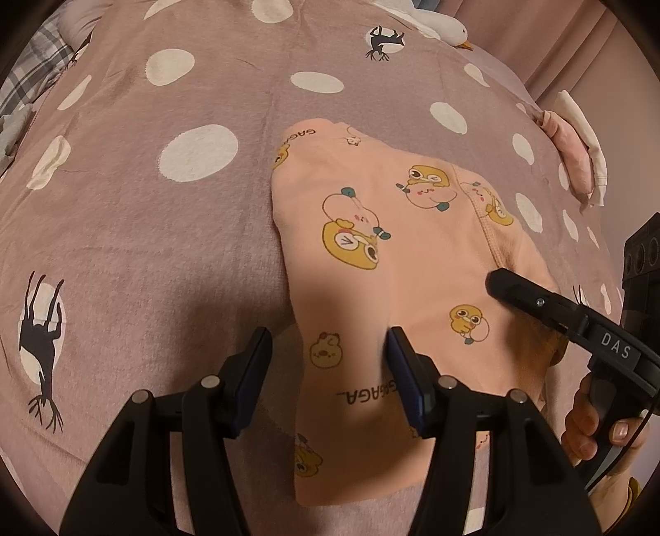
Operator: I need to know which is nearer the camera, the spot at (130,198) or the spot at (179,338).
[1] the spot at (130,198)
[2] the spot at (179,338)
Robot: [2] the spot at (179,338)
Operator: I want to know how far the spot at (390,122) is from the camera.
[1] 0.11 m
[2] 0.17 m
[3] 0.07 m
[4] 0.26 m
Robot: [4] 0.26 m
Operator: From where the camera stands, is the spot at (383,135) or the spot at (117,229) closer?
[1] the spot at (117,229)
[2] the spot at (383,135)
Robot: [1] the spot at (117,229)
Operator: Work out how far the spot at (239,66) is from the spot at (117,229).
[1] 0.26 m
[2] 1.10 m
[3] 2.29 m
[4] 0.53 m
Robot: [1] 0.26 m
